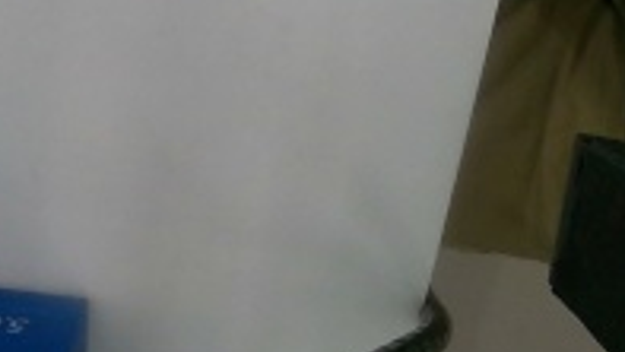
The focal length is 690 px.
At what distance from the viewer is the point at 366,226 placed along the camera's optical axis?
0.957ft

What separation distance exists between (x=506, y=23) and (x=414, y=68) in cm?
16.7

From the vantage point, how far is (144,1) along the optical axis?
25.1 cm

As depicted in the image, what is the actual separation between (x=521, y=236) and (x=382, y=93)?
17.8 cm

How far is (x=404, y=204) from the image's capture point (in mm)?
291

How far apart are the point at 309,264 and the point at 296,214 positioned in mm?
23

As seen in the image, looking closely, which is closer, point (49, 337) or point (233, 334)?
point (49, 337)

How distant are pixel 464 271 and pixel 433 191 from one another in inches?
28.46

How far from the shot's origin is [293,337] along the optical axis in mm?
302

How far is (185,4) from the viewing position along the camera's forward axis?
25.4 cm

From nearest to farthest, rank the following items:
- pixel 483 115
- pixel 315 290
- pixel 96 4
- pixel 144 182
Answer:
pixel 96 4 → pixel 144 182 → pixel 315 290 → pixel 483 115

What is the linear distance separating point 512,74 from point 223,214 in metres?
0.201

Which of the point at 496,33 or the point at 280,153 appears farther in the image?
the point at 496,33

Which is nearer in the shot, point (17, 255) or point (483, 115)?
point (17, 255)

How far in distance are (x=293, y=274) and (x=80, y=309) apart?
0.291 feet

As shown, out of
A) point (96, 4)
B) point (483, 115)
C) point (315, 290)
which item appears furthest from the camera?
point (483, 115)

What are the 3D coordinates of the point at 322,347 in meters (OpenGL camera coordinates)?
(0.003, -0.073, -0.306)

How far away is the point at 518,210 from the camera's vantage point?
0.406 meters

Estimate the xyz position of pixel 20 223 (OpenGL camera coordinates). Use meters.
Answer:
(-0.119, -0.020, -0.270)

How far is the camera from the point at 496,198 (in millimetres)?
405

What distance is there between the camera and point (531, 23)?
16.30 inches

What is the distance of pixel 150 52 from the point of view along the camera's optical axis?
257 millimetres

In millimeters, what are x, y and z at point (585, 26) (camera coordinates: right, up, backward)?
(149, 84, -406)
